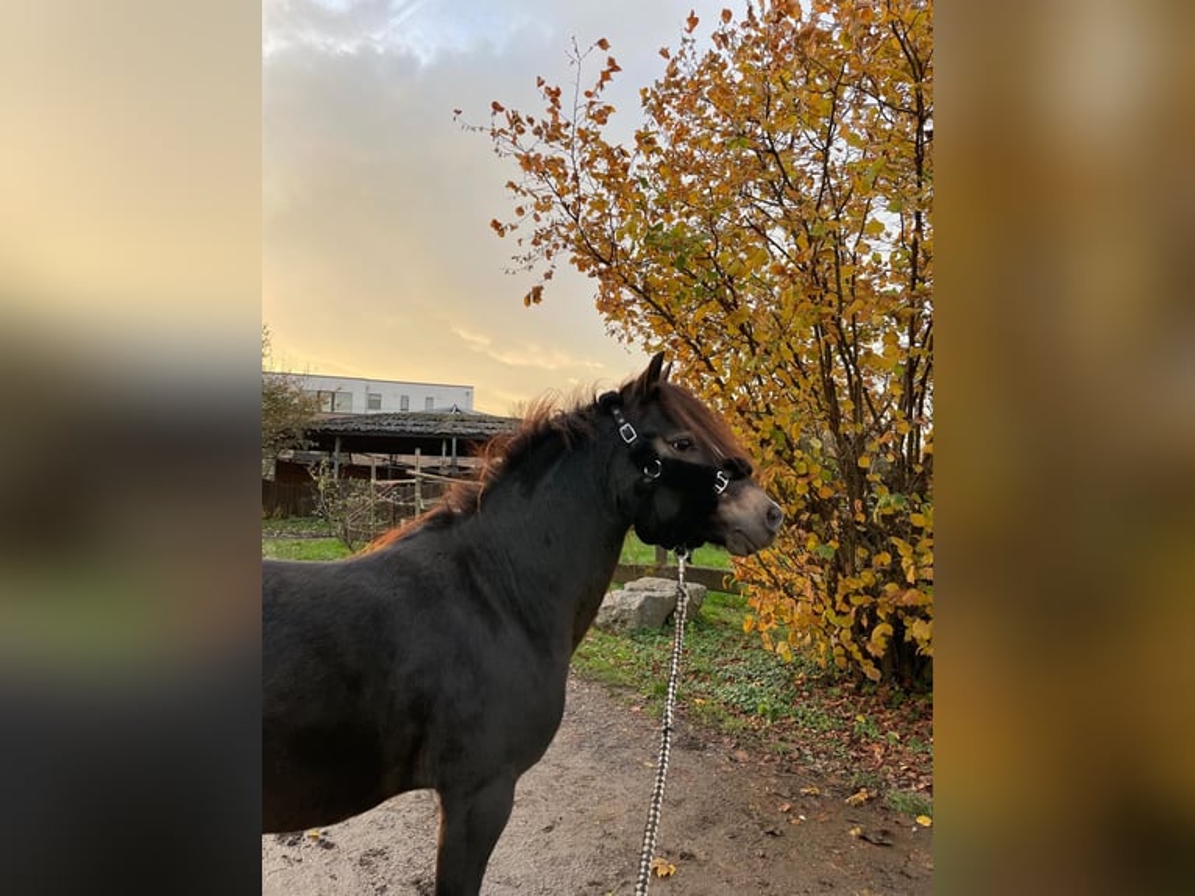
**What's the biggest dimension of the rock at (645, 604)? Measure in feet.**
2.2

